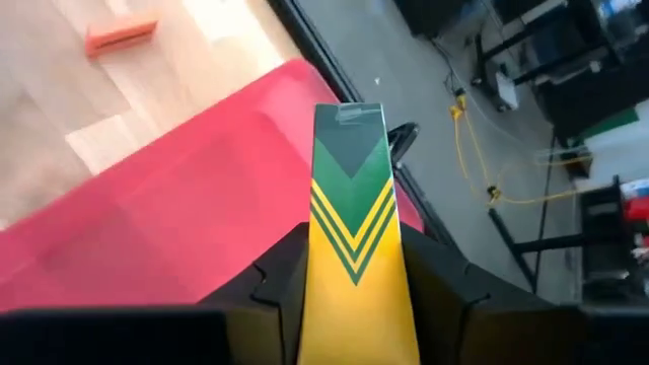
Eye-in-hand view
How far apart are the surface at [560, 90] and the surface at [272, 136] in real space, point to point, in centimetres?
~464.6 centimetres
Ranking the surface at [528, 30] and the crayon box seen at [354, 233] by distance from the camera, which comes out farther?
the surface at [528, 30]
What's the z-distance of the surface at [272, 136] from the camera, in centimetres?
~29.4 centimetres
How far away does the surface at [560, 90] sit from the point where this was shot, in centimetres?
~383.3 centimetres
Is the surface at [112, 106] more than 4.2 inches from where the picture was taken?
yep
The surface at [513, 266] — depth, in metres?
~2.593 metres
